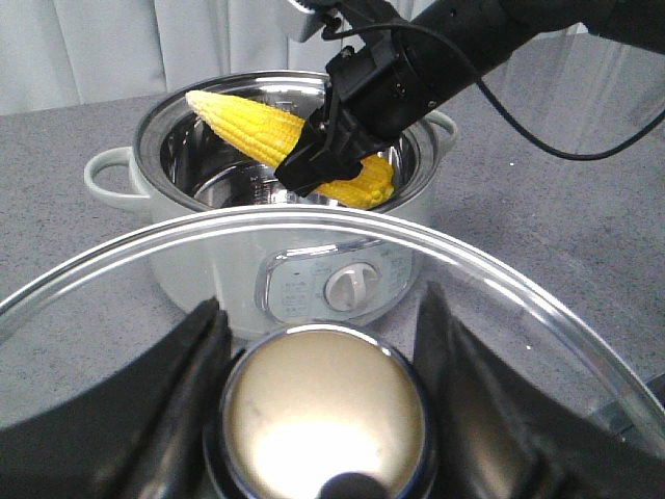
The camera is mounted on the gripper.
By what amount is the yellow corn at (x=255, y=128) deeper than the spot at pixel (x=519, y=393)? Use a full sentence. Subtracting the depth of the spot at pixel (x=519, y=393) from that of the yellow corn at (x=255, y=128) gives 29.1 centimetres.
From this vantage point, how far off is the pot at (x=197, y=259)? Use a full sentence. The range from the camera to the pot at (x=197, y=259) is 34.3 centimetres.
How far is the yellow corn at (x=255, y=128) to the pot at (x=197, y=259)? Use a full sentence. In the real scene, the yellow corn at (x=255, y=128) and the pot at (x=197, y=259) are separated by 10.4 centimetres, point to point.
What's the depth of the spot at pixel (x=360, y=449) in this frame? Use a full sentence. Relative to the camera, the spot at pixel (x=360, y=449) sits at a depth of 8.6 centimetres.
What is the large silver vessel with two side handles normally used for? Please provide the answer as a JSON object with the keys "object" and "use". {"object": "pot", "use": "cooking food"}
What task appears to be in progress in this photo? The gripper appears to be placing the corn into the pot or taking it out.
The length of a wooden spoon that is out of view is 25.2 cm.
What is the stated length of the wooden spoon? 25.2 cm
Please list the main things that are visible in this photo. Pot, corn, black gripper, transparent lid, grey surface
